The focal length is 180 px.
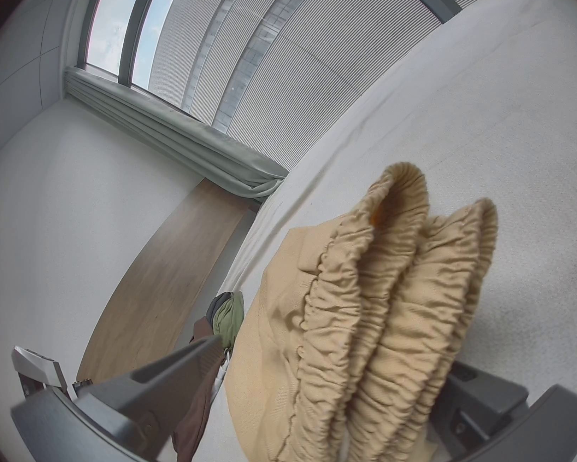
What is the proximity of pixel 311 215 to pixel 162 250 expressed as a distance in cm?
93.2

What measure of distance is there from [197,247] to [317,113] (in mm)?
1014

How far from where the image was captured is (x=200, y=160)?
1.125 metres

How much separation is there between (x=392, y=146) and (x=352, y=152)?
13.3cm

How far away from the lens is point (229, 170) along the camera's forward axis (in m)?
1.156

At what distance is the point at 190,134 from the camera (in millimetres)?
1032

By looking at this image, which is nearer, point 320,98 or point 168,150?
point 320,98

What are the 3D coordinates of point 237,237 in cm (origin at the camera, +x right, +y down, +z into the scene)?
(-32.8, 3.8, 115.3)

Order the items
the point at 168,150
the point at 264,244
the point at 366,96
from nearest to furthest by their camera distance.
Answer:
the point at 264,244 < the point at 366,96 < the point at 168,150

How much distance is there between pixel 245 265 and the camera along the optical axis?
0.630 m

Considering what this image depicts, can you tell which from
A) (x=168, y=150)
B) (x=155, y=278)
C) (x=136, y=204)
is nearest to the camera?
(x=155, y=278)

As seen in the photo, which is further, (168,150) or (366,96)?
(168,150)

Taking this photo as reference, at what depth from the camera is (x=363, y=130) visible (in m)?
0.355

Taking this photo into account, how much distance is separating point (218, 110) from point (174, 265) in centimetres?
98.3

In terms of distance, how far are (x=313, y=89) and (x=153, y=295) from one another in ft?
4.365

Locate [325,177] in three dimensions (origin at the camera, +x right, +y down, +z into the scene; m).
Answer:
(0.080, -0.117, 0.389)

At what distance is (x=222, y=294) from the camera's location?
50.0cm

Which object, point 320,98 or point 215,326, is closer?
point 215,326

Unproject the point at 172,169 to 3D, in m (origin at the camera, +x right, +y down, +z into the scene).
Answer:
(-0.838, -0.450, 1.178)

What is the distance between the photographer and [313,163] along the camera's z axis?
2.018 ft

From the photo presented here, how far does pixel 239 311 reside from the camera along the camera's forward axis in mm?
385

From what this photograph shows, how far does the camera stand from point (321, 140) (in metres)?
0.816

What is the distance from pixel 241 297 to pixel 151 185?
3.595ft
